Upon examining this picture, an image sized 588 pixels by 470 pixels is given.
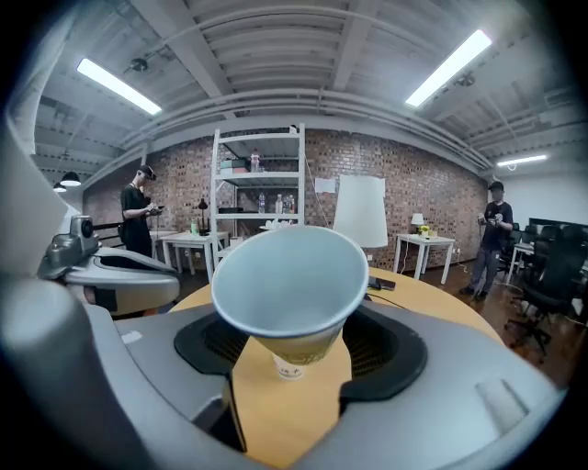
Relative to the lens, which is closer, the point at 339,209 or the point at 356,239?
the point at 356,239

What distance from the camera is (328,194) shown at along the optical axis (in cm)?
192.2

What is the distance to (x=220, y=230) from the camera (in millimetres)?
1968

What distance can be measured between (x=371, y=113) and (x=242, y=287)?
8.078ft

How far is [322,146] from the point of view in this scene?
6.031ft

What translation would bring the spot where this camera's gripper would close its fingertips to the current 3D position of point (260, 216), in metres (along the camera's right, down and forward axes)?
(-0.352, -0.207, 1.247)

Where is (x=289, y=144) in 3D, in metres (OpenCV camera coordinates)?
(-0.075, -0.996, 1.431)

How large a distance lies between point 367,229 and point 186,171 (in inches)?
108.13

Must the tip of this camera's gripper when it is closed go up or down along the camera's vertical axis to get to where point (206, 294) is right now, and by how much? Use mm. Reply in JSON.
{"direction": "down", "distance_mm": 173}

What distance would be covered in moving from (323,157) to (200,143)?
6.648 ft

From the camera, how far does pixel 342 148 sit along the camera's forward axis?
6.035 feet

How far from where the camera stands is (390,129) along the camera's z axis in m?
1.780

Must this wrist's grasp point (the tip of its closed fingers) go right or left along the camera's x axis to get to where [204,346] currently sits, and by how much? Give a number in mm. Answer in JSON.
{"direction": "left", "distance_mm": 36}

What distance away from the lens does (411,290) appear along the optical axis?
0.437 meters

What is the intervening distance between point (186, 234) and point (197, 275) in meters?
0.748

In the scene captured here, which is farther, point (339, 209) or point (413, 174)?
point (413, 174)

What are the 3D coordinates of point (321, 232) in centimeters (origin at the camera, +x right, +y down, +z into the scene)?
(1.5, 0.1, 8.4)

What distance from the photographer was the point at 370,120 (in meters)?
1.769

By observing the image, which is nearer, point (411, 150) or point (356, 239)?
point (356, 239)

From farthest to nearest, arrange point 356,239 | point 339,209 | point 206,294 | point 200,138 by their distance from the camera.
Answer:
point 200,138 → point 206,294 → point 339,209 → point 356,239

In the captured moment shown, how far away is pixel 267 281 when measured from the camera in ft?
0.294

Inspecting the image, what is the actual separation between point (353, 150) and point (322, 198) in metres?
0.911

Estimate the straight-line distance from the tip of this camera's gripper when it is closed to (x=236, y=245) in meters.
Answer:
1.514

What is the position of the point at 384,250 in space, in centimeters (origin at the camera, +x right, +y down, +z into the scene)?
(142.8, 30.2, 202.0)

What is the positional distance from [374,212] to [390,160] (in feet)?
7.649

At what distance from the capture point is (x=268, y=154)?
1.760 m

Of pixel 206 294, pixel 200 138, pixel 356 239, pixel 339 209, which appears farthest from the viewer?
pixel 200 138
